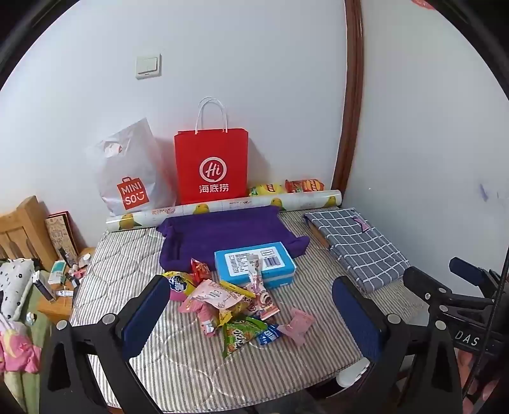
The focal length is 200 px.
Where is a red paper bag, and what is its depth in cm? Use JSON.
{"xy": [211, 158], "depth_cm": 56.8}
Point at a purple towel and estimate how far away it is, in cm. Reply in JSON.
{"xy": [195, 236], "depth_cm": 54.5}
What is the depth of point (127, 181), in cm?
49.7
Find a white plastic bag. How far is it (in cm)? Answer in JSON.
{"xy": [126, 163], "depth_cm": 45.7}
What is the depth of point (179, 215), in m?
0.57
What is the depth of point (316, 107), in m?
0.66
